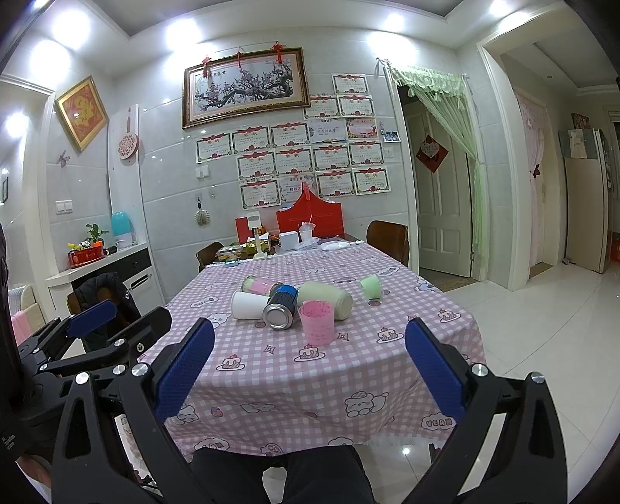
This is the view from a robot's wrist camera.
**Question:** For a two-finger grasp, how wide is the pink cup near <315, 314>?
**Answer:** 57 mm

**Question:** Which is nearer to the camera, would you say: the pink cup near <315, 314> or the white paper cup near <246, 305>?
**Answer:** the pink cup

